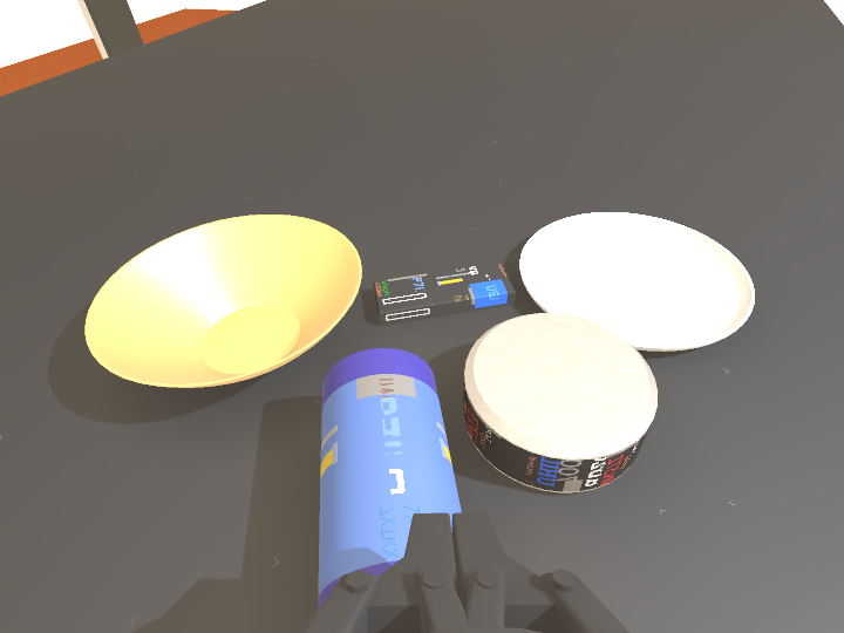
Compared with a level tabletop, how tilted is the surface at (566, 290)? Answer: 0 deg.
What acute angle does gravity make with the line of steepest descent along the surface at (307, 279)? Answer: 48 deg.
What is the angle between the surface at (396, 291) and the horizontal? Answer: 0 deg.
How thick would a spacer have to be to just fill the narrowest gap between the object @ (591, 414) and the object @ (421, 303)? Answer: 4cm.
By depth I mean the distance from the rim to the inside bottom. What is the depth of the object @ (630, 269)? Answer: 1cm.
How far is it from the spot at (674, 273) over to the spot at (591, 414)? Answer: 16cm.
